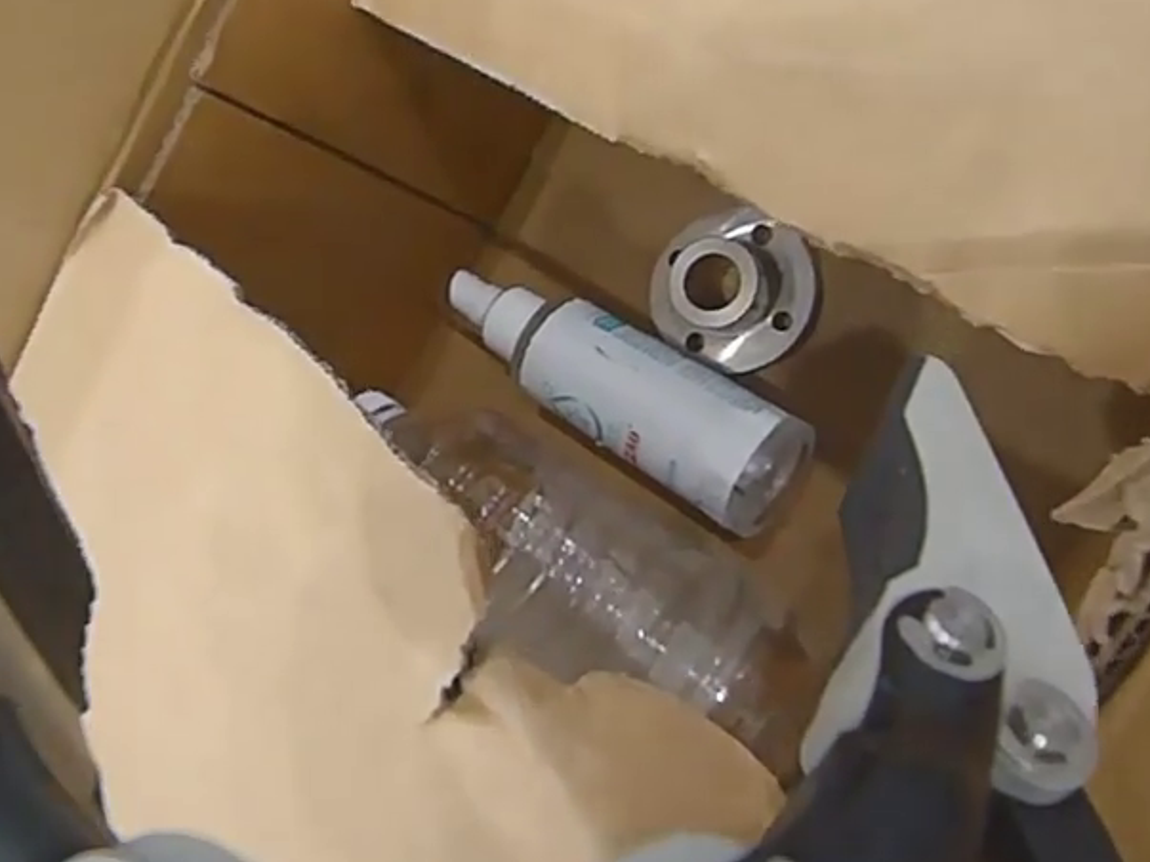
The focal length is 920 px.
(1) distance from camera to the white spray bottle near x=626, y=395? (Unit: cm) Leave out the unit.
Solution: 28.8
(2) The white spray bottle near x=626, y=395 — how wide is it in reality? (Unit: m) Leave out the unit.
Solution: 0.039
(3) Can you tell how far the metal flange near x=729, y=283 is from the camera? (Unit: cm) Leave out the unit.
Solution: 30.9
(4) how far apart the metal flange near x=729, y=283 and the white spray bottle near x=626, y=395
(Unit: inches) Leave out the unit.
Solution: 2.3
